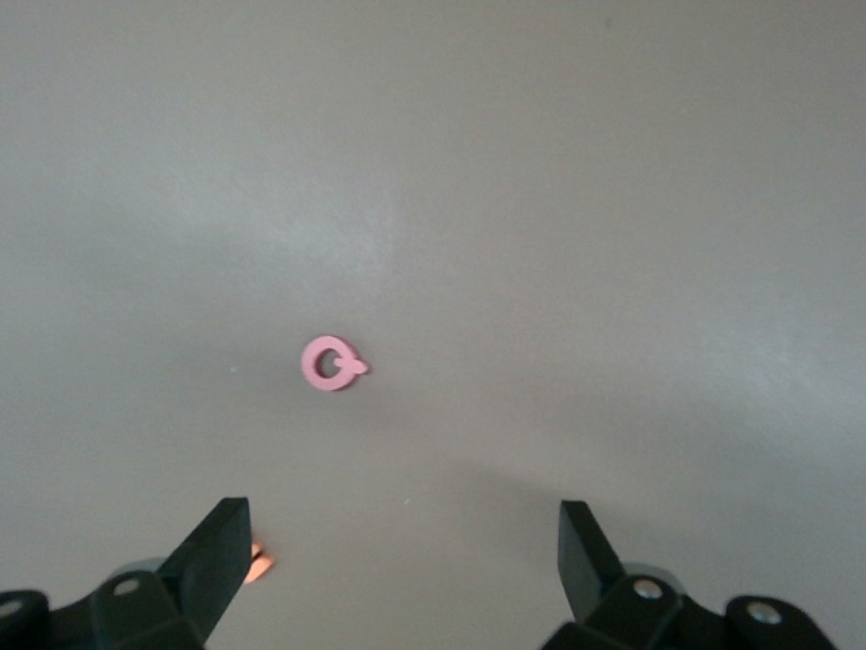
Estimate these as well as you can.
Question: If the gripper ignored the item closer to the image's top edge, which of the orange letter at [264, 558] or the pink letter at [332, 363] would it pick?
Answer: the orange letter

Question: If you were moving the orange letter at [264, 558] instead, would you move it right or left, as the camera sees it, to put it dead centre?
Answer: right

